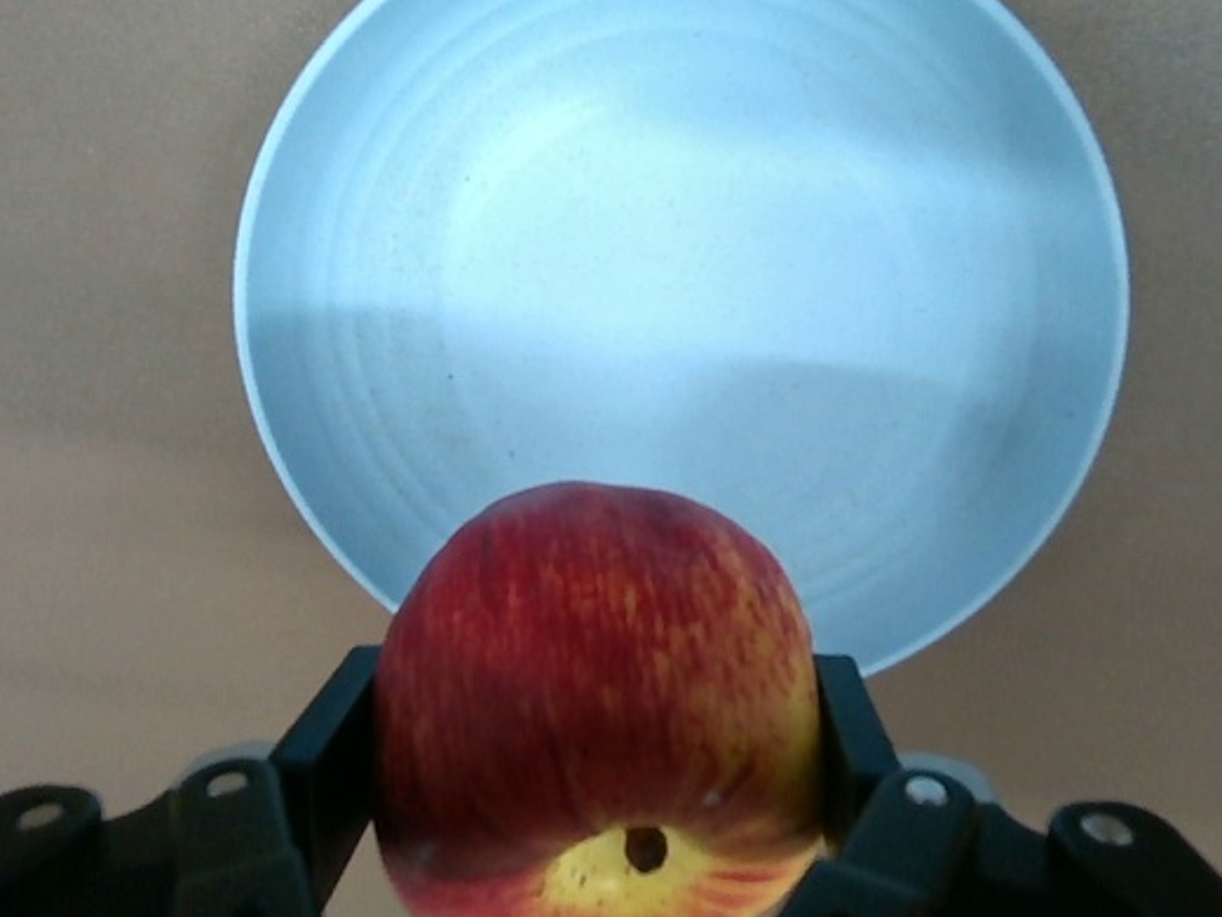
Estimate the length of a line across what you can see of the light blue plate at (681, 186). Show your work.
Physical span ≈ 19.1 cm
Edges: (248, 202), (1127, 318)
Apparent span = √((1127 - 248)² + (318 - 202)²) = 887 px
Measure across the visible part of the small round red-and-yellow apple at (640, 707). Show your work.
Physical span ≈ 6.3 cm
Edges: (376, 707), (817, 707)
Apparent span = 817 - 376 = 441 px
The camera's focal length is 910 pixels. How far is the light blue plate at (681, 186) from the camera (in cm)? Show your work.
Depth = focal length × physical span / apparent span = 910 × 19.1 / 887 = 19.6 cm
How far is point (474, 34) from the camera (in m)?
0.192
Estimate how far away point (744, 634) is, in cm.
12.7
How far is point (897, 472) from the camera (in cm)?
23.3
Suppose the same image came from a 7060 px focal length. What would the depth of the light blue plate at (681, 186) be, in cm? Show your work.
Depth = focal length × physical span / apparent span = 7060 × 19.1 / 887 = 152.0 cm
